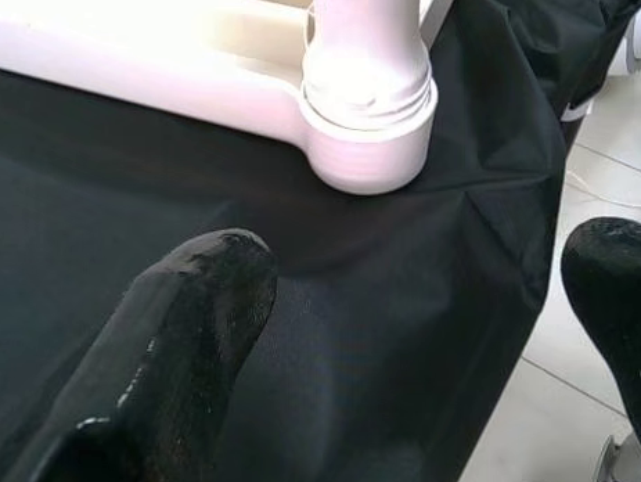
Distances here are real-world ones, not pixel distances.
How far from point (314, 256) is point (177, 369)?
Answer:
It comes to 153 millimetres.
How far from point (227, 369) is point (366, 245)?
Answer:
It comes to 146 millimetres.
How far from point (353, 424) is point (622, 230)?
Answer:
It comes to 129 millimetres.
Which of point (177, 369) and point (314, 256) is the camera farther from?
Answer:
Point (314, 256) sits farther back.
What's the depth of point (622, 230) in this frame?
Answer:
It's roughly 86 millimetres from the lens.
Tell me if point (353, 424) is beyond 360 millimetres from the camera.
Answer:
nope
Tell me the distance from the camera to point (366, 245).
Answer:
Point (366, 245) sits about 224 millimetres away.
